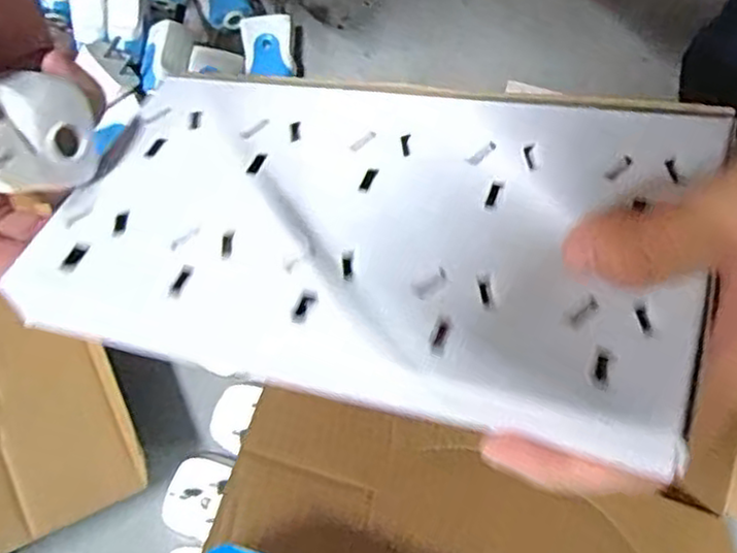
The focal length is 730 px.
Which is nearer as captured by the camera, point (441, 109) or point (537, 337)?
point (537, 337)

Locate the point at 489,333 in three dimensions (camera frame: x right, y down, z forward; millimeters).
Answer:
(32, 15, 194)

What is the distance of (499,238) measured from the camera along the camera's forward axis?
213 millimetres

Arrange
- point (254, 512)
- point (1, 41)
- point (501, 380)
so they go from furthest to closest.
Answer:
point (1, 41) → point (254, 512) → point (501, 380)

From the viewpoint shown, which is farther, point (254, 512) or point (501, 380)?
point (254, 512)

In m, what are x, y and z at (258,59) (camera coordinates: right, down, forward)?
(-0.066, -0.131, 0.446)

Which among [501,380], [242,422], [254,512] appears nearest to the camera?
[501,380]

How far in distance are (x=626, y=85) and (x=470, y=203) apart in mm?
275

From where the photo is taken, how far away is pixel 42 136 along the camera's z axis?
0.796 ft

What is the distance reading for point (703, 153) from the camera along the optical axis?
0.207 m

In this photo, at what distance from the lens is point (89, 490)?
381mm

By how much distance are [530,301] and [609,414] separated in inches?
1.52

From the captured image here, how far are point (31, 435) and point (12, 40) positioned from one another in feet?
0.655

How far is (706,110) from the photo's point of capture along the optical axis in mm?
215

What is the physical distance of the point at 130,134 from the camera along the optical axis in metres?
0.279

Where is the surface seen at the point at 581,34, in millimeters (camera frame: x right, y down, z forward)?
(138, -157, 460)

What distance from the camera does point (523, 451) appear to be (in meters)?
0.189

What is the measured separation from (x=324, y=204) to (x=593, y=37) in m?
0.302

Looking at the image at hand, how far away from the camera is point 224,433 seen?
39.6 cm

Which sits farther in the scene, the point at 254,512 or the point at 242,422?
the point at 242,422

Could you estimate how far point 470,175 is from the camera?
228 millimetres

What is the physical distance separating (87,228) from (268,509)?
11.1 cm

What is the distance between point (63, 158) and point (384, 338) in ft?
0.424
